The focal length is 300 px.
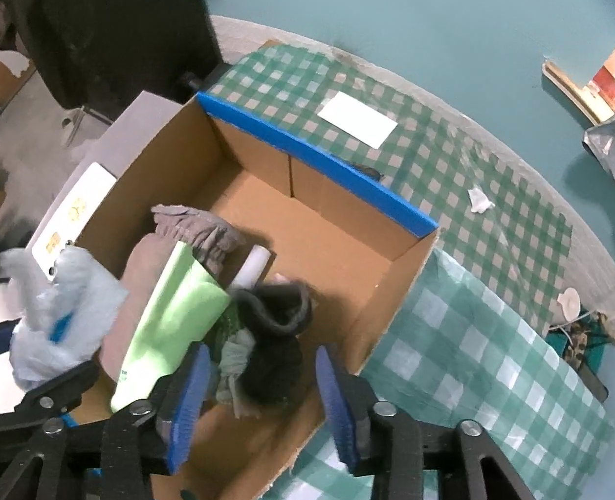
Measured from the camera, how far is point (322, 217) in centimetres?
31.1

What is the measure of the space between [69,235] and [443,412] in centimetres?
48.7

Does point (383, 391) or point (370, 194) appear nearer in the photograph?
point (370, 194)

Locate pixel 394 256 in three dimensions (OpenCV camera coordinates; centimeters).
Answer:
(8.4, 0.5, 28.0)

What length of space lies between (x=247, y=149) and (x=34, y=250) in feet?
1.07

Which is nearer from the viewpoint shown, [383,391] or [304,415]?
[304,415]

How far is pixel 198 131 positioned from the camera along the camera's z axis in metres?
0.26

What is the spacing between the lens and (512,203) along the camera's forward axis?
0.70 meters

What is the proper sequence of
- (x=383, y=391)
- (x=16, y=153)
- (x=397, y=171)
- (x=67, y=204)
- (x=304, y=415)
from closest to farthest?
(x=304, y=415) → (x=383, y=391) → (x=67, y=204) → (x=397, y=171) → (x=16, y=153)

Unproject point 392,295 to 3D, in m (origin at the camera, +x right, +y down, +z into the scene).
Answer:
(0.062, 0.031, 0.211)

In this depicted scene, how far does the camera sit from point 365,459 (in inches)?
2.55

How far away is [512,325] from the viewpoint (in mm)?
288

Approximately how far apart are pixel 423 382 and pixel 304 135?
646 mm

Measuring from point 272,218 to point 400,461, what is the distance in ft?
0.89

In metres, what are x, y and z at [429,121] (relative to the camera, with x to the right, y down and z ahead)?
(0.343, -0.353, 0.729)

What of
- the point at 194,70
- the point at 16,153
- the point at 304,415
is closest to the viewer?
the point at 304,415

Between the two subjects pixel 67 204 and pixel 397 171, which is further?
pixel 397 171

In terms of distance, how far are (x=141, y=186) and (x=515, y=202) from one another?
34.49 inches

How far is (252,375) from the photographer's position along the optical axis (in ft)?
0.70

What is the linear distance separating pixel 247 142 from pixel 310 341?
194 millimetres

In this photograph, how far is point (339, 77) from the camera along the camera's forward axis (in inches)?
30.74

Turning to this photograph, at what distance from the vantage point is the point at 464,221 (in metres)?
0.68

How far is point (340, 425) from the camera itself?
8.1 centimetres
